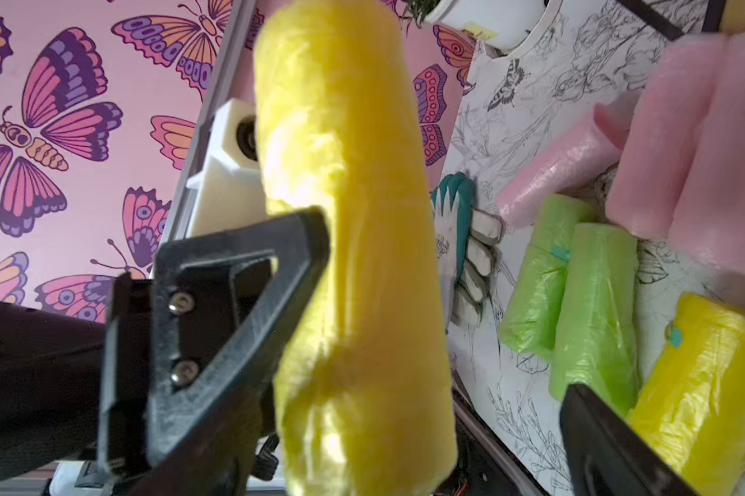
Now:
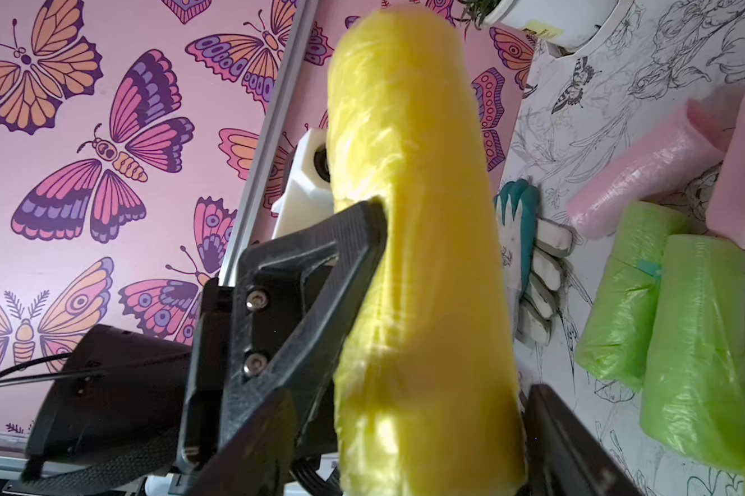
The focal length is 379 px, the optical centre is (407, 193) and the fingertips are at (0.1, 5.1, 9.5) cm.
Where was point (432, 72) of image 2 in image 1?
[375, 72]
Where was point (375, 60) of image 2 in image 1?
[311, 52]
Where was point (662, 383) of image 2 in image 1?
[566, 352]
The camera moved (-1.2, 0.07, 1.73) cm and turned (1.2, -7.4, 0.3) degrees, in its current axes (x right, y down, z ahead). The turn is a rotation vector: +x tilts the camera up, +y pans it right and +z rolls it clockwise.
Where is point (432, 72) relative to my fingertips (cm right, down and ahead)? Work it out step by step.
Match in image 1: (375, 72)
Lens distortion: small
Without the rotation = (375, 72) rotated by (-1.2, 7.4, -0.3) degrees = (423, 81)
Disparity in x = 423 - 432 = -9 px, too small to triangulate
Estimated depth ~ 11.6 cm
Right of the camera ~ 0.8 cm
Down from the camera ~ -3.5 cm
From the fingertips = (right, down, depth) - fingertips = (0.8, -3.5, 11.6) - (0.1, 5.1, 9.5) = (0.7, -8.6, 2.1) cm
Is that point where the fingertips would close? no
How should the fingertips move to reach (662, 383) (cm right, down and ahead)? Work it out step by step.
Match in image 1: (566, 352)
Lens distortion: small
Without the rotation = (566, 352) rotated by (-1.2, 7.4, -0.3) degrees = (630, 371)
Disparity in x = 630 - 662 = -32 px
Pixels from centre = 630 - 407 = 223 px
Depth = (focal length * move right - pixels from centre * move ahead) / disparity = (379 * (-1.2) - 223 * 1.73) / (-32) = (-454.8 - 385.79) / (-32) = -840.59 / (-32) = 26.3 cm
Right of the camera ~ 17.8 cm
Down from the camera ~ 12.4 cm
From the fingertips = (right, down, depth) - fingertips = (17.8, 12.4, 26.3) - (0.1, 5.1, 9.5) = (17.7, 7.3, 16.8) cm
Is that point where the fingertips would close? no
